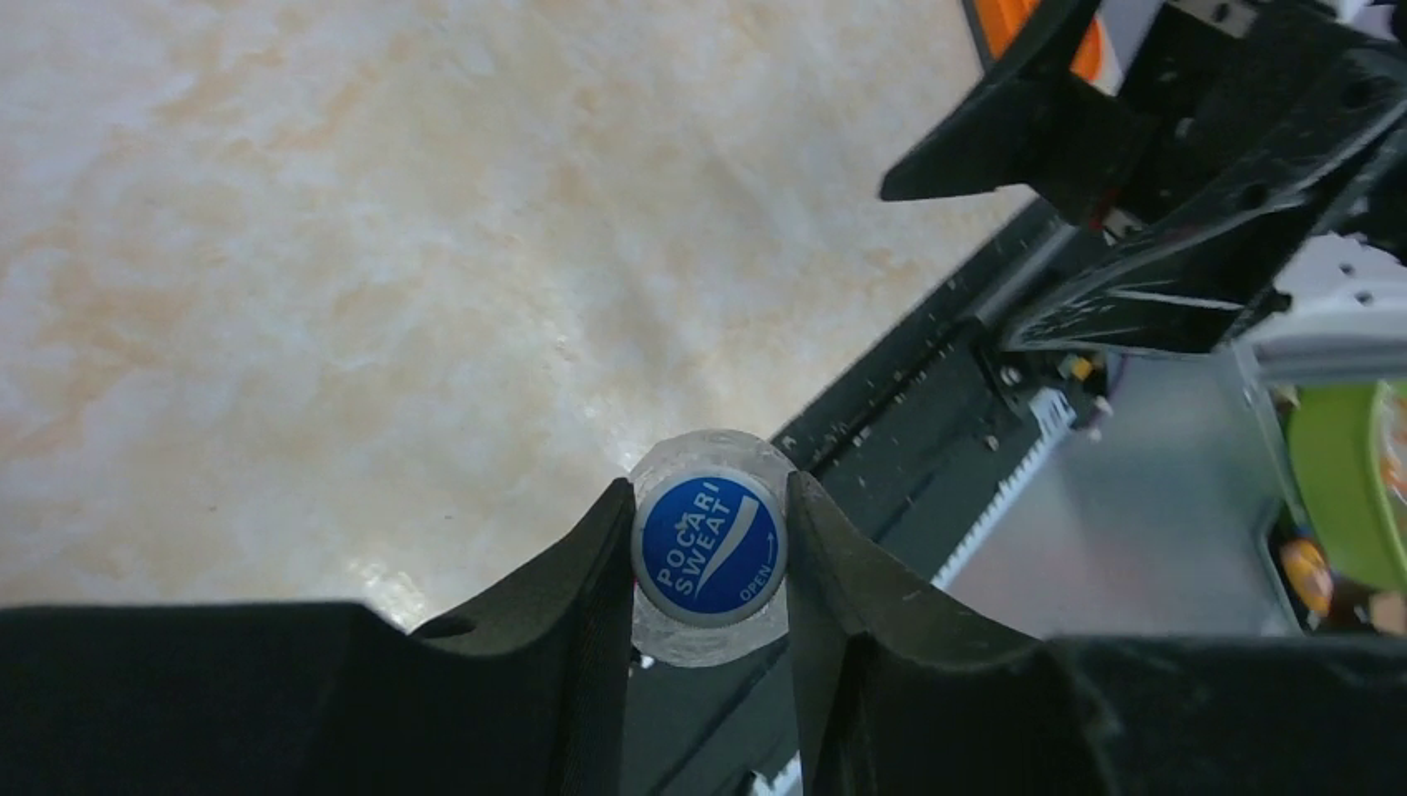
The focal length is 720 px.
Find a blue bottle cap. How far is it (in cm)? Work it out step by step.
Pixel: (710, 531)
Endpoints: (709, 466), (709, 626)
Size in the image = 626 - 466 = 160 px
Actual size ~ 2.8 cm
Depth = focal length * actual size / size in the image = 720 * 2.8 / 160 = 12.6 cm
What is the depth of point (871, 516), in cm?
45.7
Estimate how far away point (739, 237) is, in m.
0.41
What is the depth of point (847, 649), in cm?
8.6
